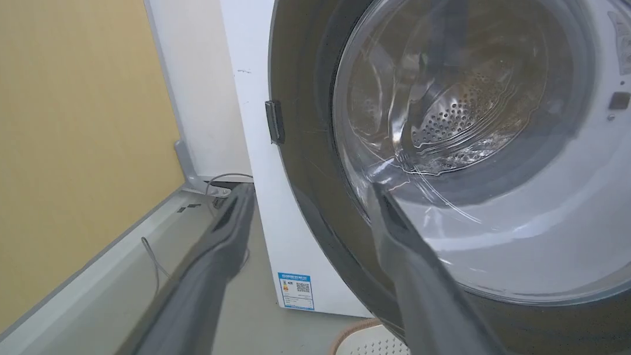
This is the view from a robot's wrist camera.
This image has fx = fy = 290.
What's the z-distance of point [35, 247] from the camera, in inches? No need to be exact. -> 25 in
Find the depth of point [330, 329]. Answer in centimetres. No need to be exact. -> 62 cm
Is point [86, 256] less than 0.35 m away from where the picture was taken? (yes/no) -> No
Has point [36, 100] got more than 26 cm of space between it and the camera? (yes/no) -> Yes
